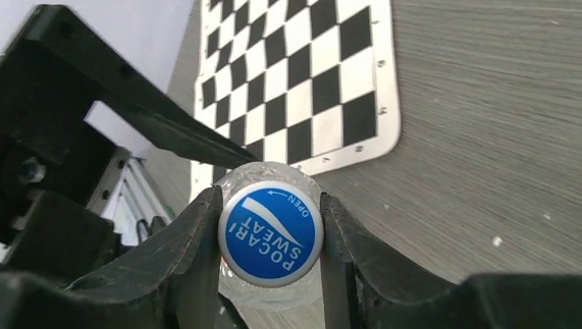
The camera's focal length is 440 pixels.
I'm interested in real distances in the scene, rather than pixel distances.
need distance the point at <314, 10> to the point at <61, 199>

around 28.5 centimeters

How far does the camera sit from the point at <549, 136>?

around 22.7 centimeters

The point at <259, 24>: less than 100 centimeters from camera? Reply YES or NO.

YES

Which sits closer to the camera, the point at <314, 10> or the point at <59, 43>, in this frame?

the point at <59, 43>

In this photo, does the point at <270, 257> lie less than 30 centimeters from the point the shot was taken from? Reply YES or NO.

YES

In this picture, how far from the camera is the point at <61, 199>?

around 21.0 centimeters

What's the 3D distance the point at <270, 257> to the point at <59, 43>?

around 13.9 centimeters

